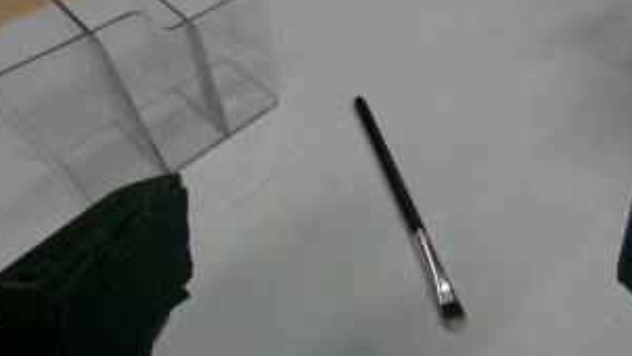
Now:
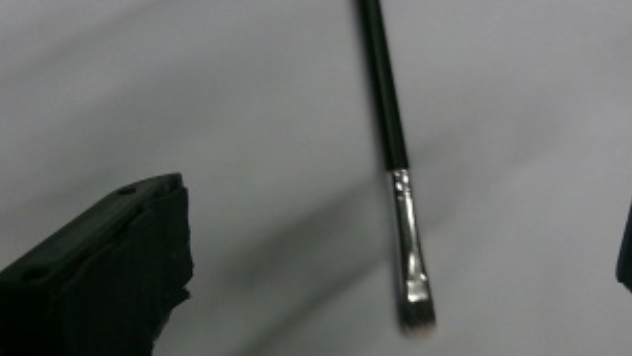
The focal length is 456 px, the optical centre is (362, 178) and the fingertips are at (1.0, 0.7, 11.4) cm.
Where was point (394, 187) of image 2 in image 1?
[420, 243]
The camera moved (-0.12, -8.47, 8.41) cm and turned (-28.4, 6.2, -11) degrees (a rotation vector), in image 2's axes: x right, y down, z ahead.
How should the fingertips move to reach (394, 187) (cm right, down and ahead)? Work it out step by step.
Same point in image 1: (420, 243)
Lens distortion: small
With the camera's turn undone = (420, 243) rotated by (28.4, -6.2, 11) degrees = (380, 17)
Parallax in y = 17 − 187 = -170 px
Pixels from centre = 17 − 178 = -161 px
Depth = (focal length × move down − pixels from centre × move ahead) / parallax = (456 × (-8.47) − (-161) × 8.41) / (-170) = (-3862.32 − (-1354.01)) / (-170) = -2508.31 / (-170) = 14.8 cm
Right of the camera = (x − centre x) × depth / focal length = (394 − 362) × 14.8 / 456 = 1.0 cm
Down from the camera = (y − centre y) × depth / focal length = (187 − 178) × 14.8 / 456 = 0.3 cm
Offset = (right, down, depth) − fingertips = (1.0, 0.3, 14.8) − (1.0, 0.7, 11.4) = (0.0, -0.4, 3.4) cm
Is that point where the fingertips would close? no
